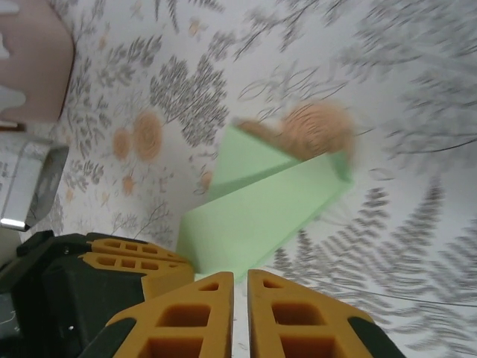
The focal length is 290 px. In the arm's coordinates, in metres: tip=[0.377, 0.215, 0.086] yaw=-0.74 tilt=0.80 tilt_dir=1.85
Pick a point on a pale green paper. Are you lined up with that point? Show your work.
Pale green paper: at (231, 233)
Going straight down, the gripper lands at: (333, 238)
Gap right in the image ≈ -0.060 m
Gap up in the image ≈ -0.004 m
Image right, in the arm's axes = (cos(yaw), sin(yaw)) = (cos(-0.74), sin(-0.74)) = (0.738, -0.674)
Image up, in the arm's axes = (-sin(yaw), cos(yaw)) = (0.674, 0.738)
Move = gap right · image right + gap up · image up = -0.060 · (0.738, -0.674) + (-0.004) · (0.674, 0.738) = (-0.047, 0.037) m
New position = tip + move = (0.377, 0.215) + (-0.047, 0.037) = (0.330, 0.252) m
Distance to move = √((-0.047)² + 0.037²) = 0.060 m
Lined up (within 0.02 m)? 0.060 ≥ 0.02, so no
